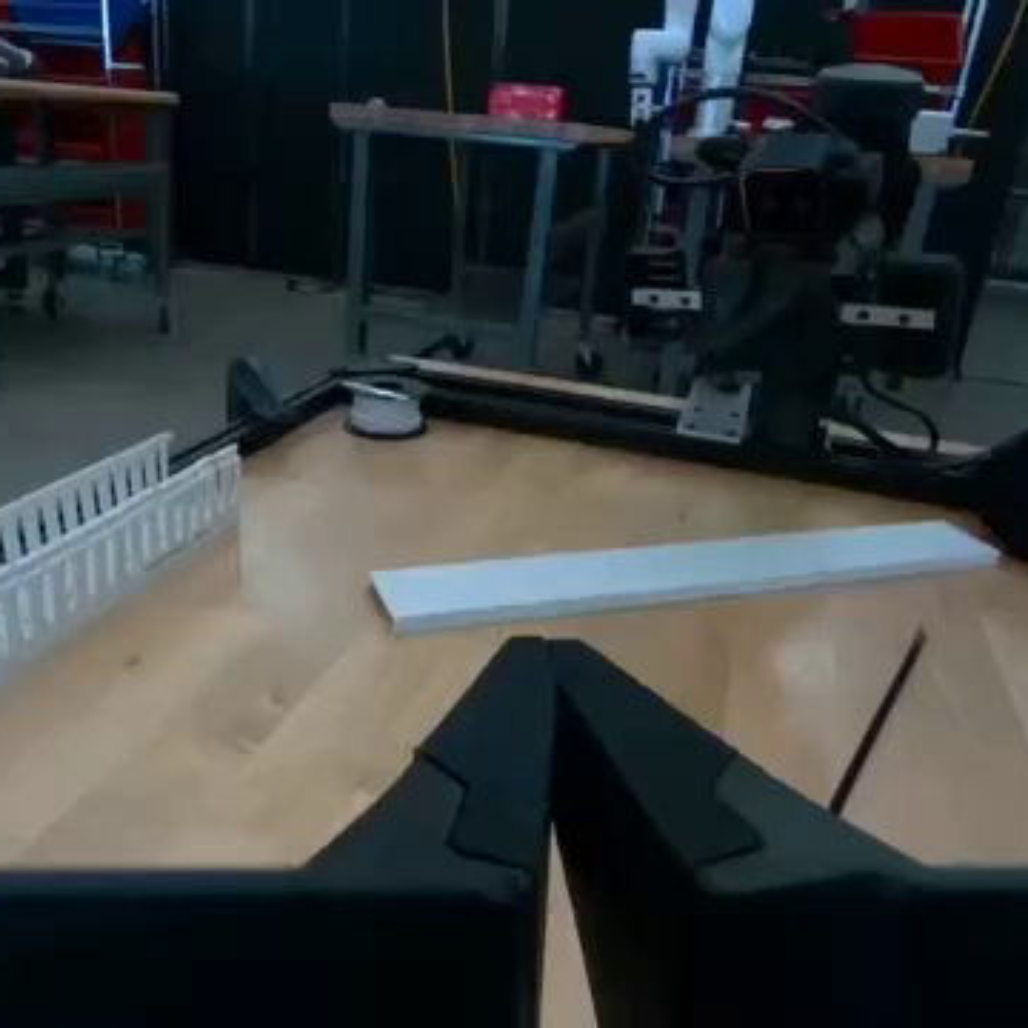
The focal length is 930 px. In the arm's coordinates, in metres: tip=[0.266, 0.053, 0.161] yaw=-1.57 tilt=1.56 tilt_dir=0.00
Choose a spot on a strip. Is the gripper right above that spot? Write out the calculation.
Strip: at (438, 598)
Spot straight below the gripper: below the image
Gap right in the image: about -0.013 m
Gap up in the image: about 0.327 m
Image right, in the arm's axes = (cos(yaw), sin(yaw)) = (cos(-1.57), sin(-1.57)) = (0.001, -1.000)
Image up, in the arm's axes = (-sin(yaw), cos(yaw)) = (1.000, 0.001)
Move = gap right * image right + gap up * image up = -0.013 * (0.001, -1.000) + 0.327 * (1.000, 0.001) = (0.327, 0.013) m
New position = tip + move = (0.266, 0.053) + (0.327, 0.013) = (0.593, 0.066) m
Length of the move = sqrt(0.327^2 + 0.013^2) = 0.327 m
Lined up (within 0.02 m)? 0.327 >= 0.02, so no
